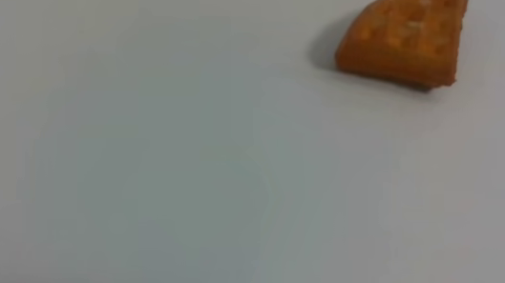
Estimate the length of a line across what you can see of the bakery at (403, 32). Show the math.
Physical span ≈ 7.7 cm
Opposite edges: (350, 24), (459, 41)
Span in pixels = √((459 − 350)² + (41 − 24)²) = 110 px
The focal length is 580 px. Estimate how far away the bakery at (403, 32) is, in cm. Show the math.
Depth = focal length × physical span / span in pixels = 580 × 7.7 / 110 = 40.6 cm
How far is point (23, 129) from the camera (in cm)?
43.9
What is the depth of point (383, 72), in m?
0.441
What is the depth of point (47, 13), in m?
0.499
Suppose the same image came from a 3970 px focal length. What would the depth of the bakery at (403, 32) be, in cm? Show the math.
Depth = focal length × physical span / span in pixels = 3970 × 7.7 / 110 = 277.9 cm
